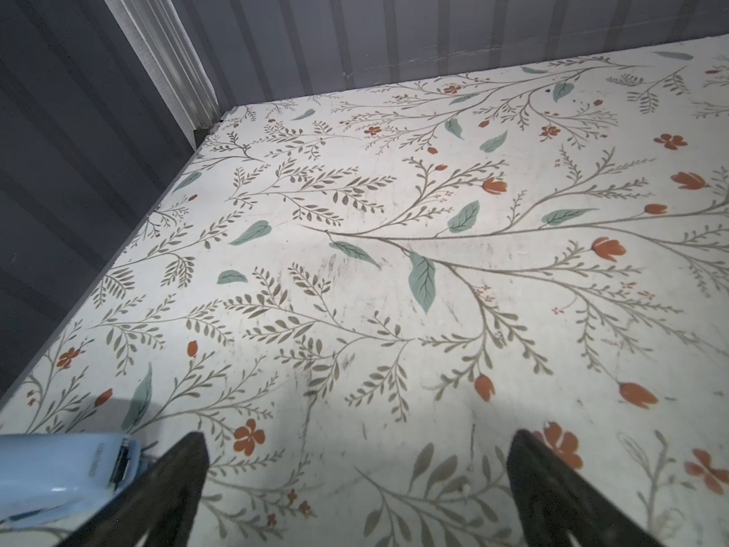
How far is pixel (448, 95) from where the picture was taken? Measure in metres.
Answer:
About 0.299 m.
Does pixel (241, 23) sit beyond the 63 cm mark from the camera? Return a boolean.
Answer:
False
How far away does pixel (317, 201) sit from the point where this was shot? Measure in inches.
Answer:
About 9.3 in.
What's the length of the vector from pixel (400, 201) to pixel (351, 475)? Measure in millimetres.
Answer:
About 159 mm.
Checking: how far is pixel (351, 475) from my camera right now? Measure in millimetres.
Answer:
About 124 mm.
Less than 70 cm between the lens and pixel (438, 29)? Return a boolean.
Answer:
True
